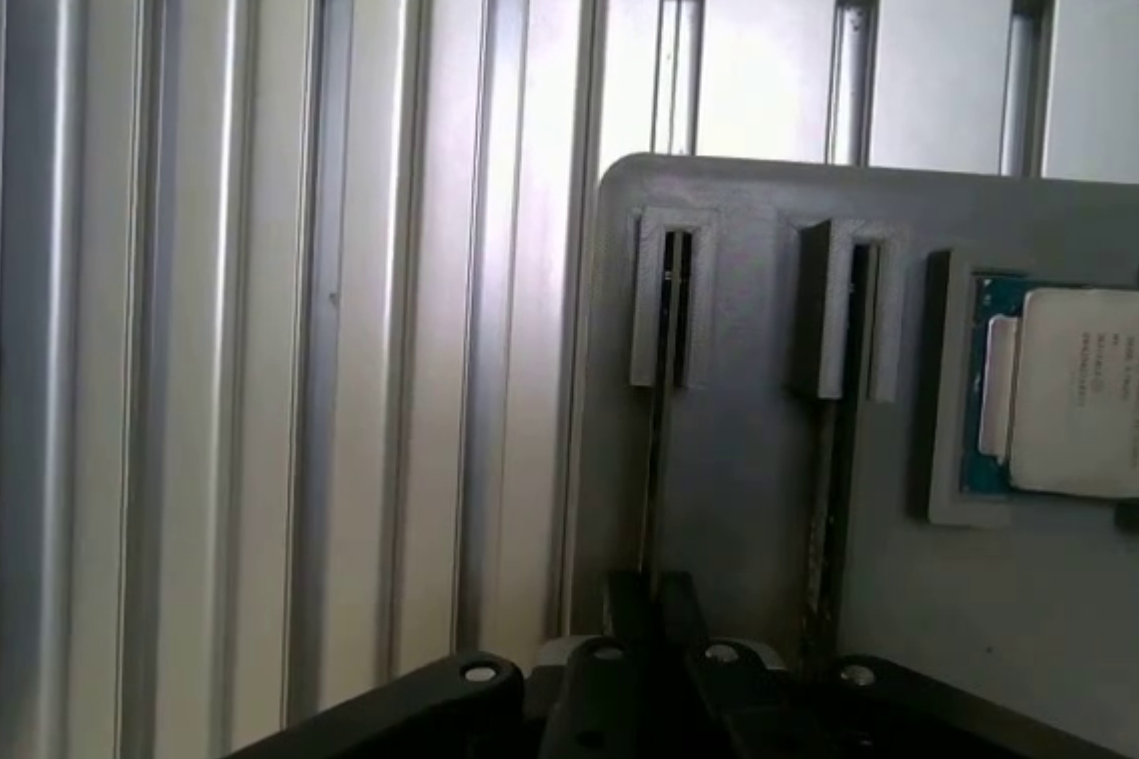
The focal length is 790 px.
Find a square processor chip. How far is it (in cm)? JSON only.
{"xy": [1094, 398], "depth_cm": 15.6}
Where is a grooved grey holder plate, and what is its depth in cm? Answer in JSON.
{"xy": [1076, 622], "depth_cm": 17.1}
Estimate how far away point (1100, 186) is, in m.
0.17
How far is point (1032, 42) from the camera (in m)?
0.18
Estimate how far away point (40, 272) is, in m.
0.18
